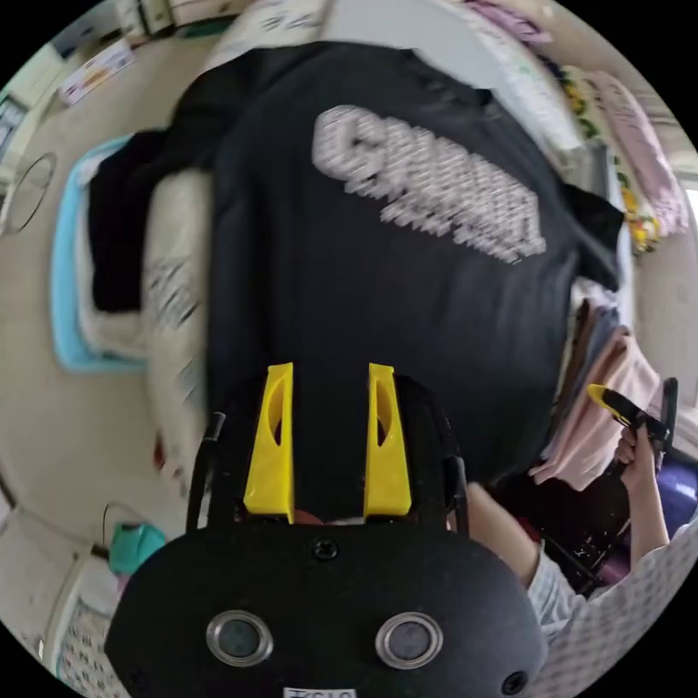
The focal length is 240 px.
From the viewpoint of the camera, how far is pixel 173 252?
0.175 m

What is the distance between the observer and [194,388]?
0.623 ft

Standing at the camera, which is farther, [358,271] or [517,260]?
[517,260]

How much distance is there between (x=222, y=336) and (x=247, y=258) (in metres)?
0.071

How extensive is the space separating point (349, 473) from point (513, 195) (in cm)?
43.5

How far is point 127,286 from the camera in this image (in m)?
0.305

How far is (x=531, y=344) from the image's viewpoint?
0.977ft

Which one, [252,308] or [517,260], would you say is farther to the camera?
[517,260]

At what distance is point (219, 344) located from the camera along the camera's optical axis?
0.610 feet

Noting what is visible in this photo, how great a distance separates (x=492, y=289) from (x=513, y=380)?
0.132 meters

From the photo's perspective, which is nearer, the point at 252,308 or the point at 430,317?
the point at 252,308

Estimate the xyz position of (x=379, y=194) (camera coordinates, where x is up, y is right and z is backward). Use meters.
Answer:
(0.154, 0.033, -0.211)

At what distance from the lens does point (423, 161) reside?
22.0 cm

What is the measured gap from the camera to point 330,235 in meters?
0.201

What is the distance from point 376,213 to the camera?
0.212 meters

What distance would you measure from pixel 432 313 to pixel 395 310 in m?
0.043

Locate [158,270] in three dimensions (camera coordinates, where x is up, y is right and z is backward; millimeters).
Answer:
(78, -179, -176)

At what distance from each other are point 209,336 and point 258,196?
0.440 ft

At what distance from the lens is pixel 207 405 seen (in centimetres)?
19.9

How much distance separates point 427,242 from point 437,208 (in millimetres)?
47

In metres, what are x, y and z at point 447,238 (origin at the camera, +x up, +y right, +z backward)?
(0.121, 0.109, -0.237)
